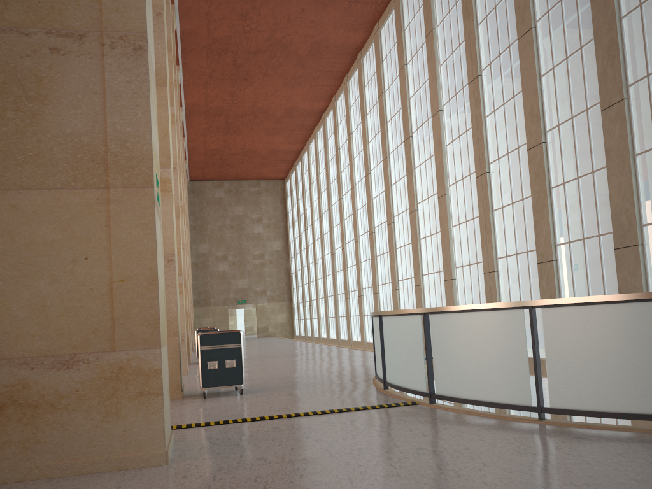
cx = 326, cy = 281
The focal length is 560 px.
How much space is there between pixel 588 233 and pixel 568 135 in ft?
9.29

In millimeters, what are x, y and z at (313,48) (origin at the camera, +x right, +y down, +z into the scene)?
(-720, -13534, 32676)

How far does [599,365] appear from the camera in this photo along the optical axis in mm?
7614

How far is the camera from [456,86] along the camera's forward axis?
21992 mm

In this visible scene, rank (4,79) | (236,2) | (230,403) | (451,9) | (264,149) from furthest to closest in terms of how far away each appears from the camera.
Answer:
(264,149) → (236,2) → (451,9) → (230,403) → (4,79)

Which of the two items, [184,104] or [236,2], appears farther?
[184,104]

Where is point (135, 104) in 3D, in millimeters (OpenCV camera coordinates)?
(-2469, -2304, 7320)

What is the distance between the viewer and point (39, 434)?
677cm

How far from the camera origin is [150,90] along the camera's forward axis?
7503mm

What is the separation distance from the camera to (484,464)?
615 centimetres

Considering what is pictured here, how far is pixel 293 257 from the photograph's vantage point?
2373 inches

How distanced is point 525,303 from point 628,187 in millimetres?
7084

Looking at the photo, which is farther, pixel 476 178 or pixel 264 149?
pixel 264 149

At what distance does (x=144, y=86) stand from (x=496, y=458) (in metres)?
6.34

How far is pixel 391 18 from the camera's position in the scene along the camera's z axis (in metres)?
28.6

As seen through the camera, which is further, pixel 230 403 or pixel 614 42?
pixel 614 42

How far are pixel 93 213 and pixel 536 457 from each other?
6.06 metres

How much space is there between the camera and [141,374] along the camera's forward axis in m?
7.08

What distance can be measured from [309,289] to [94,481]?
149 ft

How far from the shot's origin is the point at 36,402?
22.3 feet

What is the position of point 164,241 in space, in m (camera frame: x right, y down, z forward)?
(-3.92, -0.97, 13.67)

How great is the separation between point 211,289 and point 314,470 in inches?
2179

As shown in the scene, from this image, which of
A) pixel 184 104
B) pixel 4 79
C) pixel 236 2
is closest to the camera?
pixel 4 79
